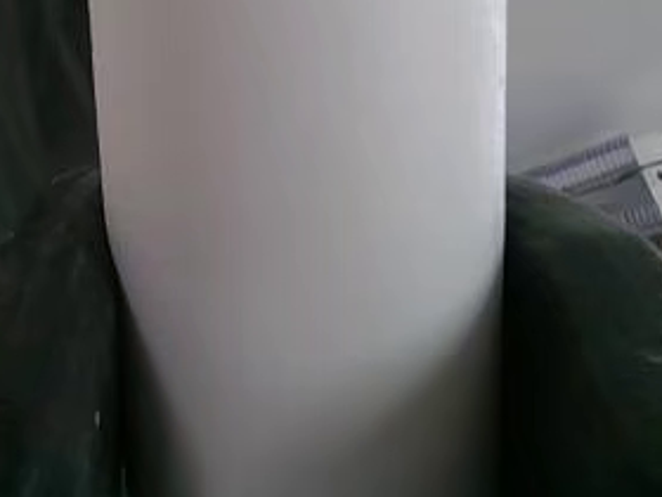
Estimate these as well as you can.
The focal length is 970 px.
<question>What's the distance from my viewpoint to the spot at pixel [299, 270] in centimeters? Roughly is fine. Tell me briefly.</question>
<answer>The camera is 7 cm from the spot at pixel [299, 270].</answer>
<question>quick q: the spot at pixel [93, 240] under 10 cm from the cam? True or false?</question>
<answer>true</answer>
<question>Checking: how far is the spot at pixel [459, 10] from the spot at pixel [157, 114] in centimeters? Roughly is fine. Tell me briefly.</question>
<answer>Roughly 2 cm.</answer>
